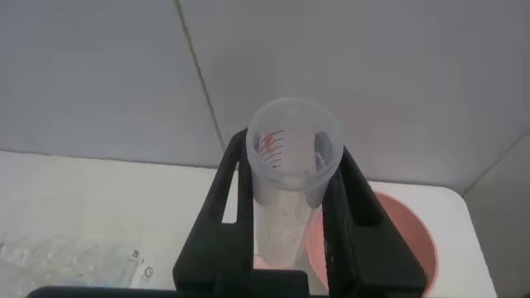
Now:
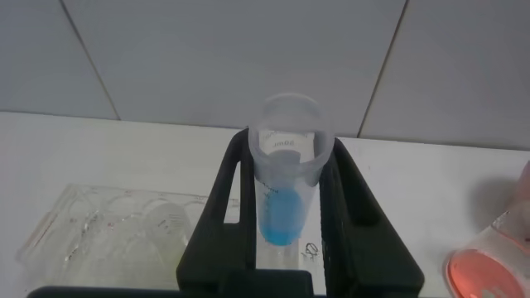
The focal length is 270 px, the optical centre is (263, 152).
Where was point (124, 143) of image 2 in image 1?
[44, 178]
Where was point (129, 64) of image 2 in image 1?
[29, 121]
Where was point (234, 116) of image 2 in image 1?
[125, 154]
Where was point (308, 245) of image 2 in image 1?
[146, 270]
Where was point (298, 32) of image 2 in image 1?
[133, 100]
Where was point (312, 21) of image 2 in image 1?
[138, 93]
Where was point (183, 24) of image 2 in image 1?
[49, 96]
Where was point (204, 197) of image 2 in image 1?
[86, 227]
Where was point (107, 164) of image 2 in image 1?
[27, 198]
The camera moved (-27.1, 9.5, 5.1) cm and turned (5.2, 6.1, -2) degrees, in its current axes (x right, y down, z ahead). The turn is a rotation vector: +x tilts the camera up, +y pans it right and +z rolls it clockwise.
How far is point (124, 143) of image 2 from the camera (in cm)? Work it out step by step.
Same point in image 1: (44, 178)
Lens distortion: small
Corrected for the turn = (44, 178) rotated by (-5.2, -6.1, 2) degrees = (-13, 198)
Parallax in x = -13 - 124 = -137 px
Pixels from centre = -13 - 263 = -276 px
Depth = (focal length · move right - pixels from centre · move ahead) / parallax = (270 · (-27.1) - (-276) · 5.1) / (-137) = (-7317 - (-1407.6)) / (-137) = -5909.4 / (-137) = 43.1 cm
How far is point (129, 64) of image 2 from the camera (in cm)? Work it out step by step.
Same point in image 1: (29, 121)
Lens distortion: small
Corrected for the turn = (29, 121) rotated by (-5.2, -6.1, 2) degrees = (-23, 134)
Parallax in x = -23 - 129 = -152 px
Pixels from centre = -23 - 263 = -286 px
Depth = (focal length · move right - pixels from centre · move ahead) / parallax = (270 · (-27.1) - (-286) · 5.1) / (-152) = (-7317 - (-1458.6)) / (-152) = -5858.4 / (-152) = 38.5 cm
